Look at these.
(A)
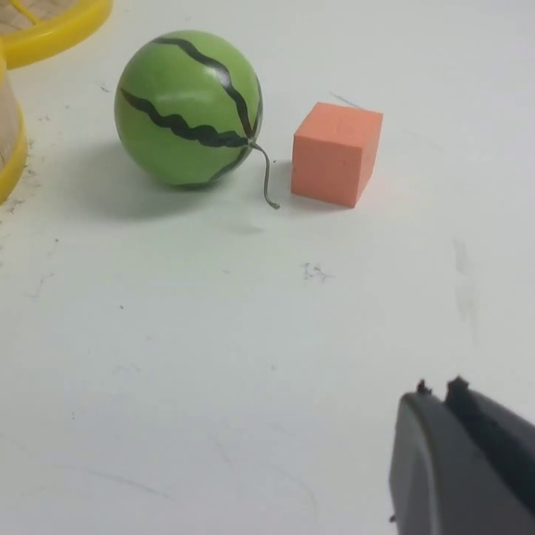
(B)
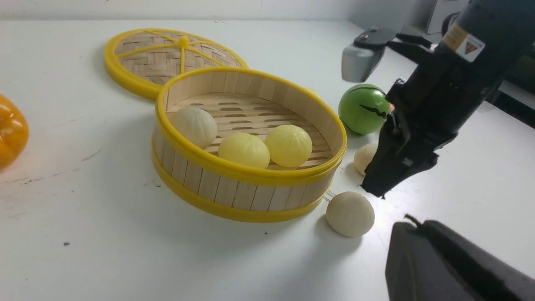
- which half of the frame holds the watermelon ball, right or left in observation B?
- Right
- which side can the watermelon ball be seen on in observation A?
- Left
